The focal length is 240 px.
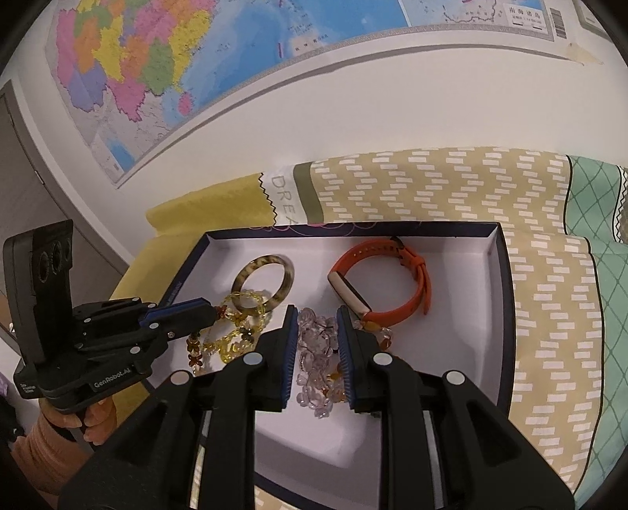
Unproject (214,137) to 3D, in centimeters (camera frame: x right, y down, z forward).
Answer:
(-13.7, -15.4, 27.8)

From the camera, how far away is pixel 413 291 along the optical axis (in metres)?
0.154

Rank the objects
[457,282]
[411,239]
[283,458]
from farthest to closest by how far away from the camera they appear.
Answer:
[411,239], [457,282], [283,458]

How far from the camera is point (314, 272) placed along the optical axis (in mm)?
199

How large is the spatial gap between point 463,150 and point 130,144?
0.550m

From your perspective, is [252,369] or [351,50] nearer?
[252,369]

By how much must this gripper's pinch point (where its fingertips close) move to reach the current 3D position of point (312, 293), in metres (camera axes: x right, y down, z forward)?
(-0.004, -0.004, 0.058)

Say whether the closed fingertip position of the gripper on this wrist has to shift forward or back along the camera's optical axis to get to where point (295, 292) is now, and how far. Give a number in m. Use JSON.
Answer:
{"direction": "forward", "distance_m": 0.065}

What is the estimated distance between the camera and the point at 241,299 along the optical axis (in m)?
0.206

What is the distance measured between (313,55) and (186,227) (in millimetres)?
372

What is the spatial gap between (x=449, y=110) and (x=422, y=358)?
0.645 feet

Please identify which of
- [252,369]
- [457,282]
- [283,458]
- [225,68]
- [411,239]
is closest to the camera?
[252,369]

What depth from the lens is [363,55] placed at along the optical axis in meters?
0.150

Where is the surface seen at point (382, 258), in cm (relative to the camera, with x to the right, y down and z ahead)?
(5.1, 0.5, 18.1)

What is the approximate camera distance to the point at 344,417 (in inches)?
4.67

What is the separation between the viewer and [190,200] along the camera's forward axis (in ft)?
1.228

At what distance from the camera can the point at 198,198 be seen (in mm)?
362

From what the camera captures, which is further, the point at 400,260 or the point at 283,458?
the point at 400,260

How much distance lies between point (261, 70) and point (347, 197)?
16.4 centimetres

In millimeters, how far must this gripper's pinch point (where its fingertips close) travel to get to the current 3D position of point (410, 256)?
76

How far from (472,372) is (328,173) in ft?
0.704

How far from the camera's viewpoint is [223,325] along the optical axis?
19.7 cm

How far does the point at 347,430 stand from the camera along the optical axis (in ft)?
0.369

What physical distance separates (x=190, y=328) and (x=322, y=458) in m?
0.125

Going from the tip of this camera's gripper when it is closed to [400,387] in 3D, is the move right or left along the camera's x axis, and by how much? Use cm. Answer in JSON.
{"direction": "right", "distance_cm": 2.5}

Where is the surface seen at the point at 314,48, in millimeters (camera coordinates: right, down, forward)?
(-1, -180, 156)

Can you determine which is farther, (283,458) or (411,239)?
(411,239)
